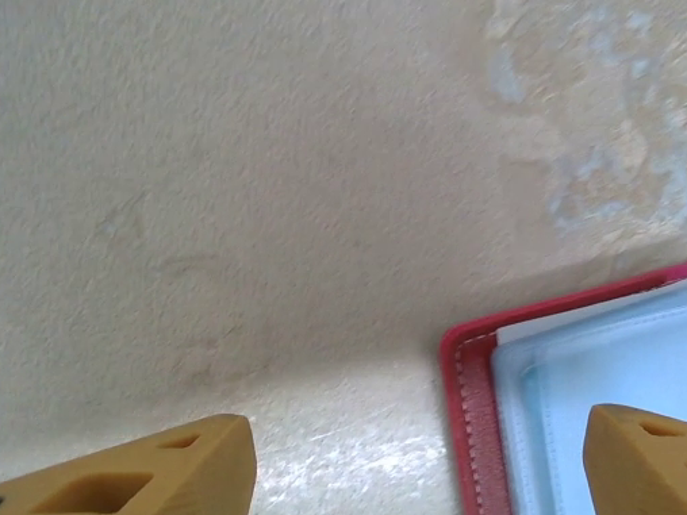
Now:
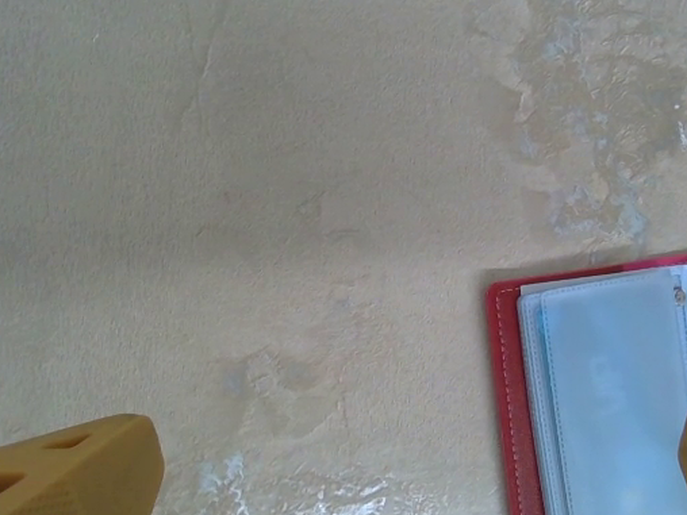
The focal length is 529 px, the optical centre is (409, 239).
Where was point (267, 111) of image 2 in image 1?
[11, 49]
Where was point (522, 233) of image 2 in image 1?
[502, 233]
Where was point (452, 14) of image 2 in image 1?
out of view
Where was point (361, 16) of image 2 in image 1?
out of view
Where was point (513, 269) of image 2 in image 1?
[486, 295]
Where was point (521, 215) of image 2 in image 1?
[499, 204]
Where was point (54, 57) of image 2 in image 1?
out of view
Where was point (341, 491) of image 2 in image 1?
out of view
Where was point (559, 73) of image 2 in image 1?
out of view
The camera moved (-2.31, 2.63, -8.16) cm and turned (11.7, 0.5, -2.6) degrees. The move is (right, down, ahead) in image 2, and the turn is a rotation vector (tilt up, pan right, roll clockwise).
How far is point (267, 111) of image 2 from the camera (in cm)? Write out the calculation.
In image 1: (11, 49)
Lens distortion: too large to triangulate
Depth ~ 18.1 cm
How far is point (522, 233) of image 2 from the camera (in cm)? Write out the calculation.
In image 1: (502, 233)
Lens distortion: small
Corrected for the turn = (502, 233) rotated by (-11.7, -0.5, 2.6) degrees = (497, 346)
Disparity in y = 346 - 233 = 113 px
Pixels from centre = 346 - 239 = 107 px
Depth = (focal length * move down - pixels from centre * move ahead) / disparity = (529 * 2.63 - 107 * (-8.16)) / 113 = (1391.27 - (-873.12)) / 113 = 2264.39 / 113 = 20.0 cm
